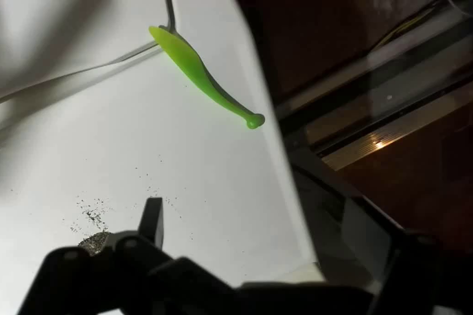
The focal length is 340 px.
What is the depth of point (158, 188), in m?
0.46
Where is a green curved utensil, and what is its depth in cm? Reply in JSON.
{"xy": [174, 45], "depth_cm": 38.4}
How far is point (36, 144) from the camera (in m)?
0.40
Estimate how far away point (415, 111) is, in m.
1.35
